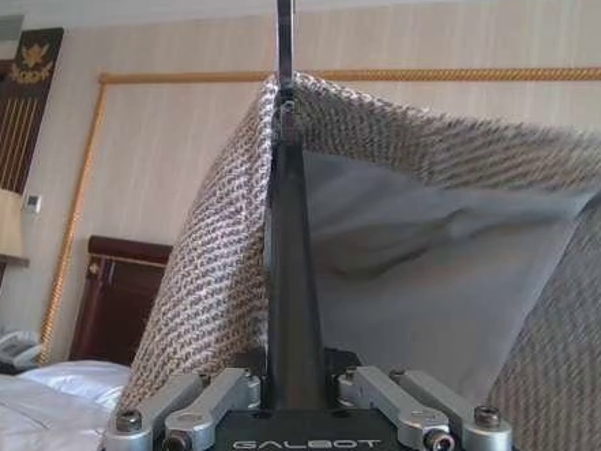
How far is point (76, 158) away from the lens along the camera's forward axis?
255.4 cm

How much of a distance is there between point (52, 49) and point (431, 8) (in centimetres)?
190.8

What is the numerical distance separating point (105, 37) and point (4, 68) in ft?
2.248

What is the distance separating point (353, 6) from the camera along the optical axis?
7.366 ft

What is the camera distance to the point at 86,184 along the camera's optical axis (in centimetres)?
249.5

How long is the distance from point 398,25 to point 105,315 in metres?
1.692

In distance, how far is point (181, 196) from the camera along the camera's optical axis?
7.550 feet

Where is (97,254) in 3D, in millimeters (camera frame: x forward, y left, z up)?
(2300, 893, -125)

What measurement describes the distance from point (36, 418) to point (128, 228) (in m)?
1.246

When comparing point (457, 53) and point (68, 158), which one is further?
point (68, 158)

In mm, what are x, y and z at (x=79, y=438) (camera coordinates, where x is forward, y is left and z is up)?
(1077, 461, -445)

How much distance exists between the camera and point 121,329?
7.199ft

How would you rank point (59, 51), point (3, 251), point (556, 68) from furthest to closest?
point (59, 51) → point (3, 251) → point (556, 68)

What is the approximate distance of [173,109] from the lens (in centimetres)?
242.3

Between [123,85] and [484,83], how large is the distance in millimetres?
1630

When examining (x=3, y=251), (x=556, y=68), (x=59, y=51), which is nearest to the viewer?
(x=556, y=68)

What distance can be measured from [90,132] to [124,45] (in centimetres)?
46.8

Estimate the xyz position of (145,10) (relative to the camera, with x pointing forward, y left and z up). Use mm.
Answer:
(2611, 765, 1059)

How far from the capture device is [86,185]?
2.495 meters

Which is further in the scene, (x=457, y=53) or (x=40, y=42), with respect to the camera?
(x=40, y=42)

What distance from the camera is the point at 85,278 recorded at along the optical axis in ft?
7.781

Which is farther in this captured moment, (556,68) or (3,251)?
(3,251)

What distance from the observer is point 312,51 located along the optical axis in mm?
2260
